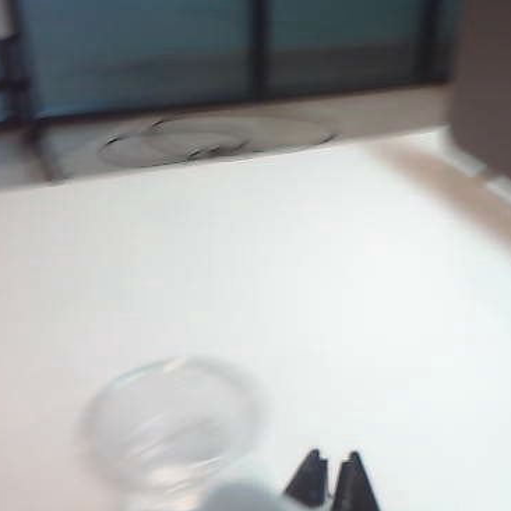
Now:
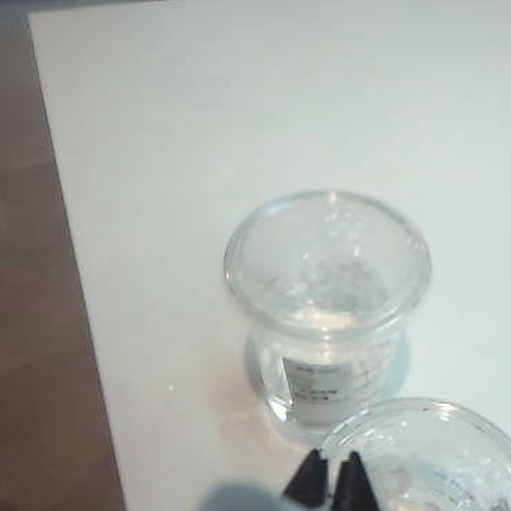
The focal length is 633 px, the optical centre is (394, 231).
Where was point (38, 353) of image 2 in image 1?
out of view
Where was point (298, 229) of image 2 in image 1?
[152, 396]
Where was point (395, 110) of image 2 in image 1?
[262, 275]
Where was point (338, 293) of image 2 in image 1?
[184, 449]
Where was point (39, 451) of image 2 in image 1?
out of view
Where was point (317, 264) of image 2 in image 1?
[167, 425]
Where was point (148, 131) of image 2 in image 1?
[24, 311]
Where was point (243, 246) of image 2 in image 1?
[102, 415]
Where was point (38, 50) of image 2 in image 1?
out of view
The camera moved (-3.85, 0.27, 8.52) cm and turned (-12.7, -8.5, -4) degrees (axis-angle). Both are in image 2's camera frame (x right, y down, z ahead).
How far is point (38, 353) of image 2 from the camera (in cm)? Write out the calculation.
In image 1: out of view, so can't triangulate
Estimated depth ≈ 126.1 cm
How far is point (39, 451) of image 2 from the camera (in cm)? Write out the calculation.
In image 1: out of view, so can't triangulate
Estimated depth ≈ 111.8 cm
